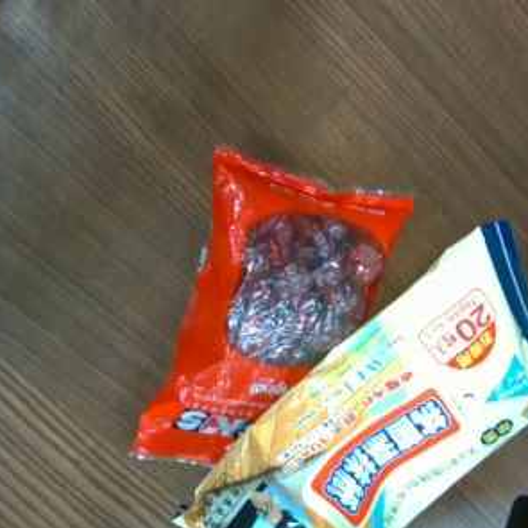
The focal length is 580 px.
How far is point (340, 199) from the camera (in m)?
0.281
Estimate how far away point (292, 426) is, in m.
0.282
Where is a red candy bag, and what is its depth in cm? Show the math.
Position in the image: (298, 249)
Edges: (242, 432), (314, 180)
Apparent size = √((314 − 242)² + (432 − 180)²) = 262 px
True size ≈ 12.9 cm
Depth = focal length × true size ÷ apparent size = 580 × 12.9 ÷ 262 = 28.6 cm
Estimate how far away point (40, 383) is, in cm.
29.9
